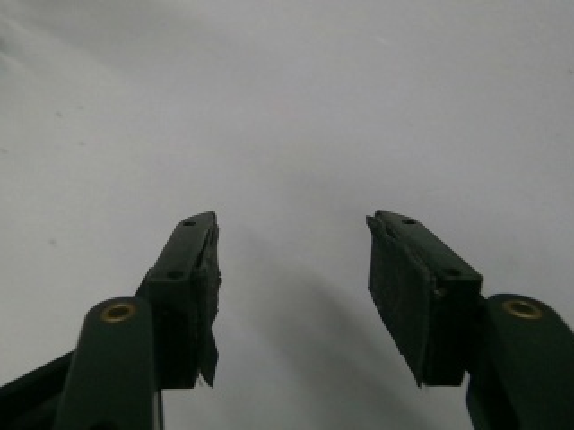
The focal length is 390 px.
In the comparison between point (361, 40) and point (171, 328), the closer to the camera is point (171, 328).
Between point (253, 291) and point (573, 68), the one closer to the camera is point (253, 291).
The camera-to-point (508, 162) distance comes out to 5.9 inches.
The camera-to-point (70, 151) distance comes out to 6.1 inches.
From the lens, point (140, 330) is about 2.4 inches away.
